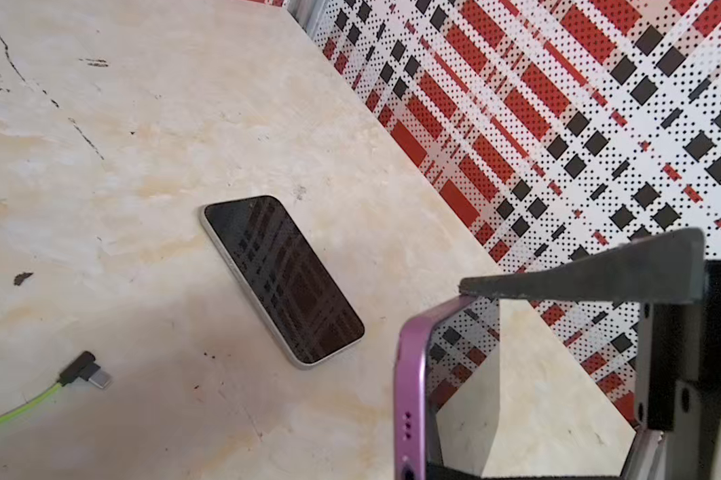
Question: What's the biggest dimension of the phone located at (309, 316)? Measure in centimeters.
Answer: ~15 centimeters.

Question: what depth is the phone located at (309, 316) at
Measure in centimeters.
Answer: ~36 centimeters.

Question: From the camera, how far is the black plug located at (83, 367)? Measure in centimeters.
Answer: ~25 centimeters.

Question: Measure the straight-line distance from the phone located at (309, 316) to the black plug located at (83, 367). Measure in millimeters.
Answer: ~145 millimeters.

